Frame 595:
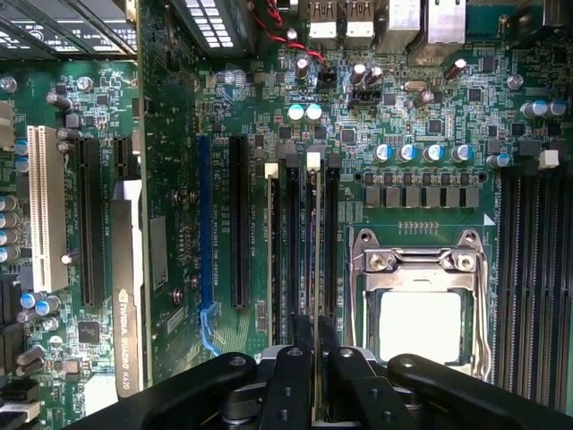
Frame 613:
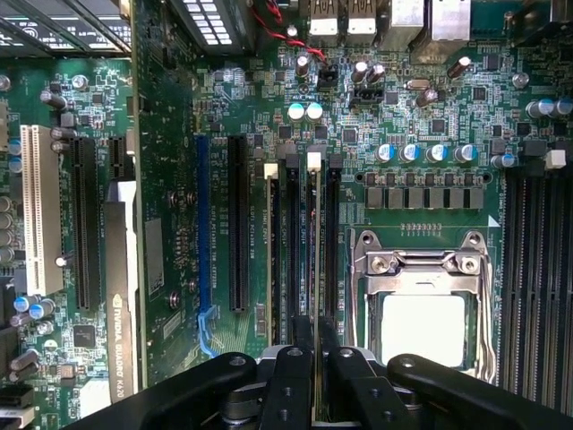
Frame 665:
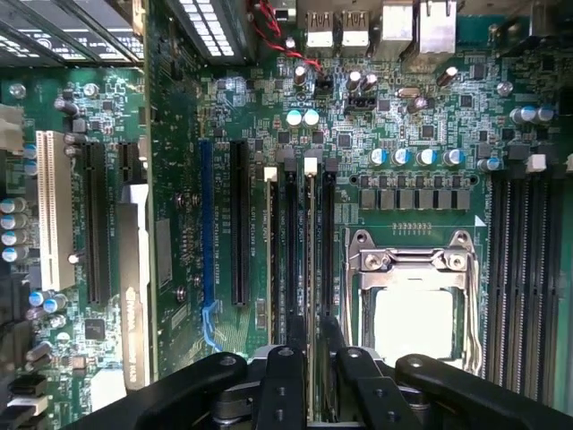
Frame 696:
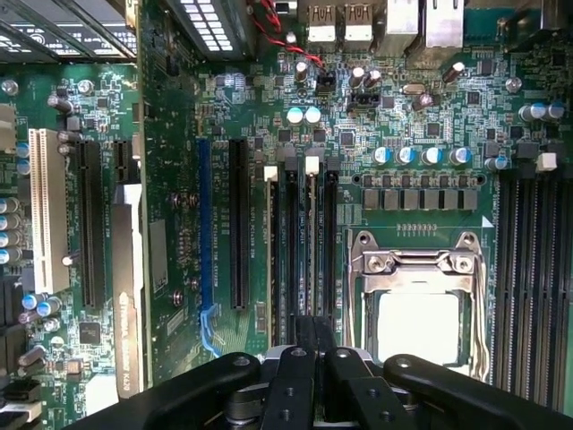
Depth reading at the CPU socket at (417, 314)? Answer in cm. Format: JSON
{"answer_cm": 18.7}
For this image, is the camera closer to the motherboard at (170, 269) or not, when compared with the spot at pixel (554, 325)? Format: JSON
{"answer": true}
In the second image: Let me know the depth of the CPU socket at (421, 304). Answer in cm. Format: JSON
{"answer_cm": 18.1}
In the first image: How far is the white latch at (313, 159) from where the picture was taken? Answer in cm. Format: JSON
{"answer_cm": 17.0}
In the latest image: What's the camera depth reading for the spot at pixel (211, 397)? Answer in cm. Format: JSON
{"answer_cm": 8.9}
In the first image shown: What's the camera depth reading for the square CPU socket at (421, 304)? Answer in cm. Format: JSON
{"answer_cm": 18.5}
